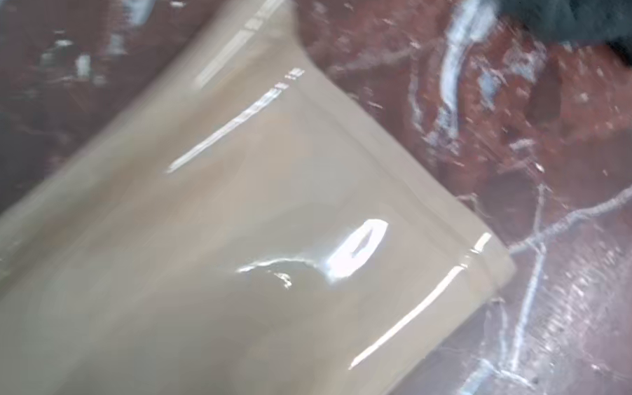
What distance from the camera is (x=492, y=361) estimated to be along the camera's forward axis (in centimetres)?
19.8

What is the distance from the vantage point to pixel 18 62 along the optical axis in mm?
223

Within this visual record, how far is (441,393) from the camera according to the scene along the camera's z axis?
19.7cm

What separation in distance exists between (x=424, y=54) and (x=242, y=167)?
99 millimetres

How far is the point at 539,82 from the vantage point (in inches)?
8.42

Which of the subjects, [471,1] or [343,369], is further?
[471,1]

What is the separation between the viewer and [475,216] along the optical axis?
0.676 ft

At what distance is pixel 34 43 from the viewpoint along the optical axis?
0.224m

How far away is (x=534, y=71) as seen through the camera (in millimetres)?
215

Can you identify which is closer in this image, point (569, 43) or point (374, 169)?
point (374, 169)

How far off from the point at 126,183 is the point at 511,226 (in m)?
0.159

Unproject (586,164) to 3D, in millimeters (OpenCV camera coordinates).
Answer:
(118, -13, 208)

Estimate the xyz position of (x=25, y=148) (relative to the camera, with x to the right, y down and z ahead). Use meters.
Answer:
(-0.134, -0.021, 0.217)

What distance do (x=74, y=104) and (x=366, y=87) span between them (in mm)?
135

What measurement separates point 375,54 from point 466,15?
0.147 feet

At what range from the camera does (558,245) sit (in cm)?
20.4

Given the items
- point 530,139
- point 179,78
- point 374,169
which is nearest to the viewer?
point 179,78

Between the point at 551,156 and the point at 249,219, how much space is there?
134 mm

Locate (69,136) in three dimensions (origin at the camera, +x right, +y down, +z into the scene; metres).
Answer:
(-0.114, -0.026, 0.217)

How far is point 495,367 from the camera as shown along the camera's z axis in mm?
197

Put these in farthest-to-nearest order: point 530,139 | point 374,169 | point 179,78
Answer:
point 530,139 → point 374,169 → point 179,78

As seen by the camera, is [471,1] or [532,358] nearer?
[532,358]

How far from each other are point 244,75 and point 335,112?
3.8cm
